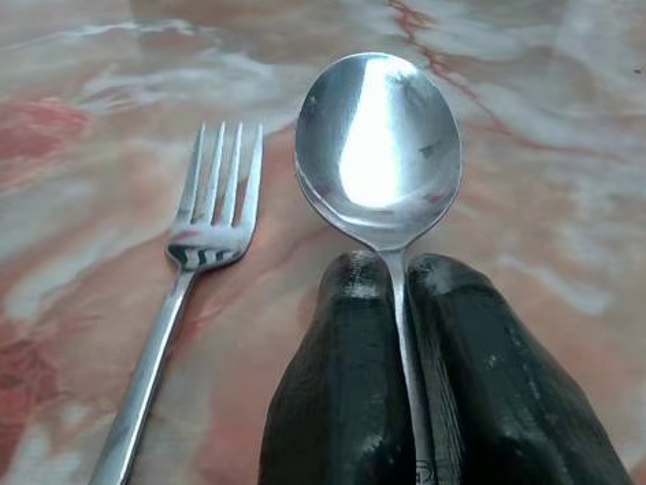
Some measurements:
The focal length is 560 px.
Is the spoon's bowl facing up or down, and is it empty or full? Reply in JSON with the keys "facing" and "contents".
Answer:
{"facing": "up", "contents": "empty"}
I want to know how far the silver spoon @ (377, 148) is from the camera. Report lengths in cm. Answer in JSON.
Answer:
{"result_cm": 13.1}
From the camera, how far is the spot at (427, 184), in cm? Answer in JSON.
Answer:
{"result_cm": 13.0}
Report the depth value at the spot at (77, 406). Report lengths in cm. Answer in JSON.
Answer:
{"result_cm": 11.7}
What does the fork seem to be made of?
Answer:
Shiny silvery metal
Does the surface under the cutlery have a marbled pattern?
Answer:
Yes, it has a marbled pattern with swirls of pink, white and red.
